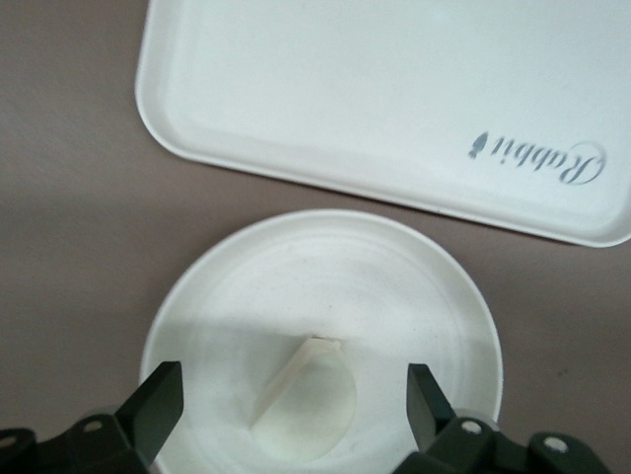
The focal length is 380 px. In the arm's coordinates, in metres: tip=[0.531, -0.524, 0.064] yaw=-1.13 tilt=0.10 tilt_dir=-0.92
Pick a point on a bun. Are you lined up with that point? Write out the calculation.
Bun: at (307, 405)
Going straight down, the gripper lands at: (291, 342)
Gap right in the picture: about 0.007 m
Gap up in the picture: about -0.030 m
Picture right, in the arm's axes = (cos(yaw), sin(yaw)) = (cos(-1.13), sin(-1.13)) = (0.427, -0.904)
Picture up, in the arm's axes = (-sin(yaw), cos(yaw)) = (0.904, 0.427)
Move = gap right * picture right + gap up * picture up = 0.007 * (0.427, -0.904) + (-0.030) * (0.904, 0.427) = (-0.024, -0.019) m
Goal = tip + move = (0.531, -0.524) + (-0.024, -0.019) = (0.507, -0.543) m
Distance to move = sqrt((-0.024)^2 + (-0.019)^2) = 0.031 m
Lined up (within 0.02 m)? 0.031 >= 0.02, so no
